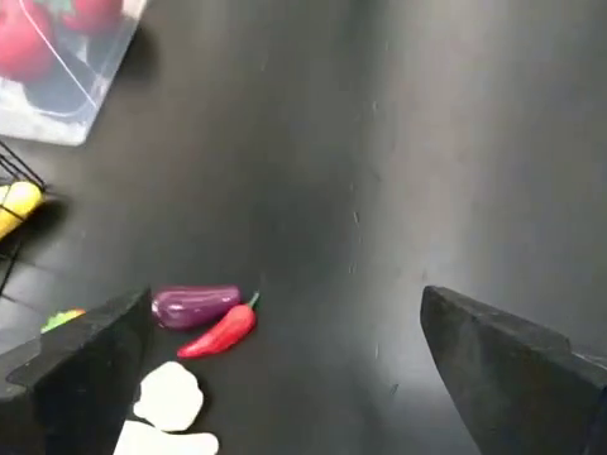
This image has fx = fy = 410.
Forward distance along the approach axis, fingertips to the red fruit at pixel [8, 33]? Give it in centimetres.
About 17.3 cm, forward only.
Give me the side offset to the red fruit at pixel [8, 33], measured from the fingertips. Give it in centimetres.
Around 15.8 cm to the left.
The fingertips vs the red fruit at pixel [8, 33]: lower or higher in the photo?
The fingertips are lower in the photo.
